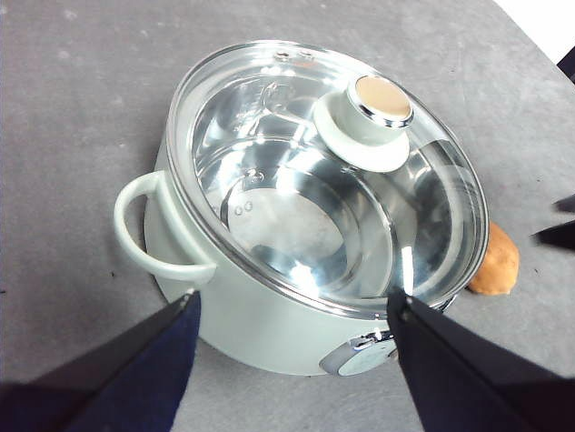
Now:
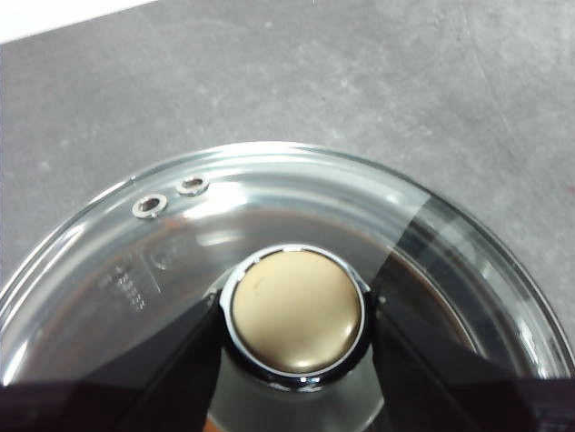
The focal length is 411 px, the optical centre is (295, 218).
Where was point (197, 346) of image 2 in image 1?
on the gripper
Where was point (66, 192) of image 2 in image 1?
[159, 57]
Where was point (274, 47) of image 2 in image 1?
[325, 23]
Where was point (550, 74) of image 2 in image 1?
[506, 115]
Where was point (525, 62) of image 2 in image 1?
[492, 102]
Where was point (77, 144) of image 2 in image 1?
[170, 28]
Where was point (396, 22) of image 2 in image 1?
[413, 42]
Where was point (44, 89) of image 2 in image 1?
out of view
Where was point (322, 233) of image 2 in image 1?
hidden
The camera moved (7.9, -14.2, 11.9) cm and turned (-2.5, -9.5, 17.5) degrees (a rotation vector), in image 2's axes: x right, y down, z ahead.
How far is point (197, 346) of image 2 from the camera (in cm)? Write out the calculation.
Same point in image 1: it moves with the camera, so can't triangulate
Estimated depth ≈ 9.7 cm
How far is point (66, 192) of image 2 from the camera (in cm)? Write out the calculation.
Same point in image 1: (159, 57)
Lens distortion: small
With the camera's turn undone = (159, 57) rotated by (2.5, 9.5, -17.5) degrees = (186, 82)
Disparity in x = 186 - 66 = 120 px
Pixels from centre = 186 - 295 = -109 px
Depth = (focal length * move right - pixels from centre * move ahead) / disparity = (411 * 7.9 - (-109) * 11.9) / 120 = (3246.9 - (-1297.1)) / 120 = 4544 / 120 = 37.9 cm
